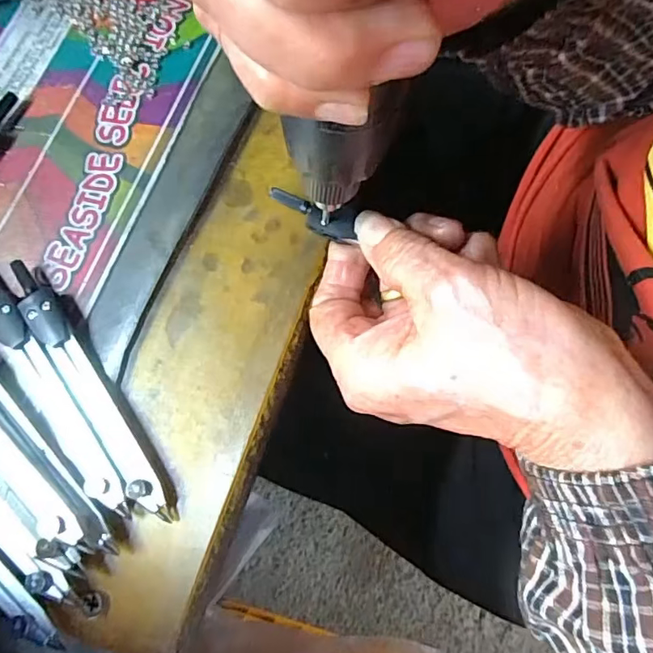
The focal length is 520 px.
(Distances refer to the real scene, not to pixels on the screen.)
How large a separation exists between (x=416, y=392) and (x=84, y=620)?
138 millimetres

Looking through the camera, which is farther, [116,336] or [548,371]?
[116,336]

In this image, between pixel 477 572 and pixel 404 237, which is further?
pixel 477 572

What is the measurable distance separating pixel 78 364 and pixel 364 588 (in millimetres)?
702

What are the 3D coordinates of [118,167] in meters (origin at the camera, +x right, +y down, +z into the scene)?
(-0.089, -0.069, 0.222)

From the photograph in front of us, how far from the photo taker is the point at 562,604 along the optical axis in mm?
160

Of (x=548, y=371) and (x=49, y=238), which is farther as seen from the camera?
(x=49, y=238)

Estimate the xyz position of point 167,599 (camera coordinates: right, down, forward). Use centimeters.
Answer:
(-5.4, 9.4, 17.8)

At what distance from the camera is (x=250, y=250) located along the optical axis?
211mm

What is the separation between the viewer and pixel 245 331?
0.201m

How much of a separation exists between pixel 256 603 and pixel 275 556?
6.7 cm

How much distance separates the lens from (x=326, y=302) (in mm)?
201

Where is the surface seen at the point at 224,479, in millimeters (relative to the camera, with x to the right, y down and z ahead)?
(-37, 55, 186)

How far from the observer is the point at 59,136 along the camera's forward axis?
0.745 feet

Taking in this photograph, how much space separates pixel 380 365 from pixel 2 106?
0.201m

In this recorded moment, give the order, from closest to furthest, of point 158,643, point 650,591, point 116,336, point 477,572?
point 650,591 → point 158,643 → point 116,336 → point 477,572

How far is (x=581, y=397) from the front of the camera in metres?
0.139

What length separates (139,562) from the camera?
0.182 metres

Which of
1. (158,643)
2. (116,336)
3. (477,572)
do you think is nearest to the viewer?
(158,643)

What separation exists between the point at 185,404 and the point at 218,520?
0.144 feet

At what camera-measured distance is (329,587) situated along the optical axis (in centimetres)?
77.1

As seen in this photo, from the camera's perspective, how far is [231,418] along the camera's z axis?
0.631ft

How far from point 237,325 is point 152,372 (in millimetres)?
37
